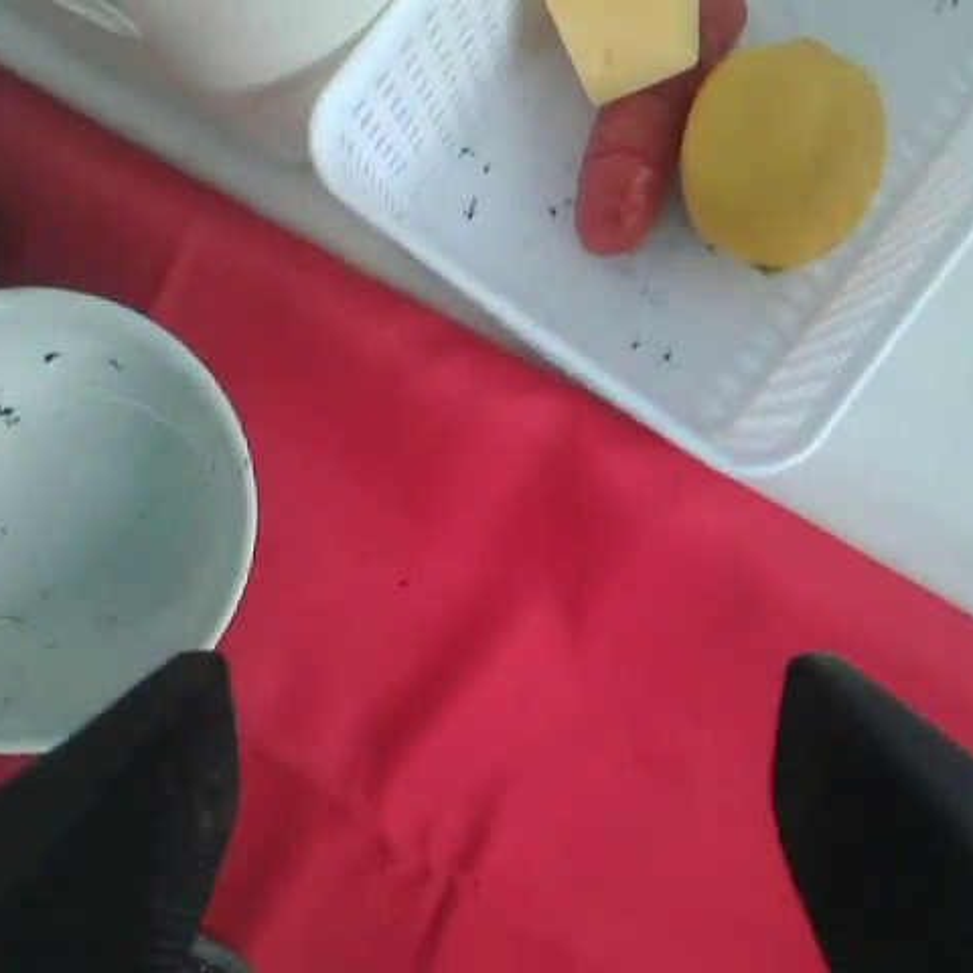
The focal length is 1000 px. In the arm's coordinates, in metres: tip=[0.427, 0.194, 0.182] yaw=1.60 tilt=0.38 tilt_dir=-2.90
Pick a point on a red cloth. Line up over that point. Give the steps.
Red cloth: at (517, 629)
Spot straight below the gripper: (546, 561)
Offset right in the image: about -0.009 m
Offset up in the image: about -0.022 m
Image right, in the arm's axes = (cos(yaw), sin(yaw)) = (cos(1.60), sin(1.60)) = (-0.029, 1.000)
Image up, in the arm's axes = (-sin(yaw), cos(yaw)) = (-1.000, -0.029)
Move = offset right * image right + offset up * image up = -0.009 * (-0.029, 1.000) + (-0.022) * (-1.000, -0.029) = (0.022, -0.008) m
New position = tip + move = (0.427, 0.194) + (0.022, -0.008) = (0.449, 0.186) m
Distance to move = sqrt(0.022^2 + (-0.008)^2) = 0.023 m
Already lined up (within 0.02 m)? 0.023 >= 0.02, so no
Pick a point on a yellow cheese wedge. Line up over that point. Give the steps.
Yellow cheese wedge: at (625, 45)
Spot straight below the gripper: (546, 561)
Offset right in the image: about 0.020 m
Offset up in the image: about 0.149 m
Image right, in the arm's axes = (cos(yaw), sin(yaw)) = (cos(1.60), sin(1.60)) = (-0.029, 1.000)
Image up, in the arm's axes = (-sin(yaw), cos(yaw)) = (-1.000, -0.029)
Move = offset right * image right + offset up * image up = 0.020 * (-0.029, 1.000) + 0.149 * (-1.000, -0.029) = (-0.150, 0.016) m
New position = tip + move = (0.427, 0.194) + (-0.150, 0.016) = (0.277, 0.210) m
Distance to move = sqrt((-0.150)^2 + 0.016^2) = 0.151 m
Already lined up (within 0.02 m)? 0.151 >= 0.02, so no
